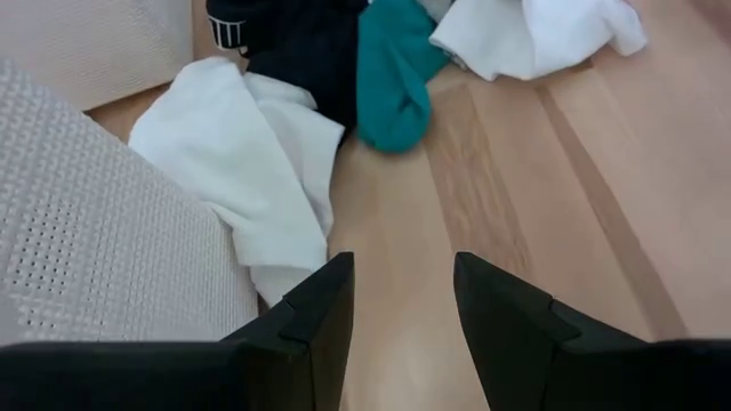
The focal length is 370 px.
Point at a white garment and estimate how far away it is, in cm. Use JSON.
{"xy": [521, 39], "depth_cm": 26.4}
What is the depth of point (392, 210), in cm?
27.2
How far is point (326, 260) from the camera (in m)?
0.254
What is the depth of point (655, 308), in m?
0.198
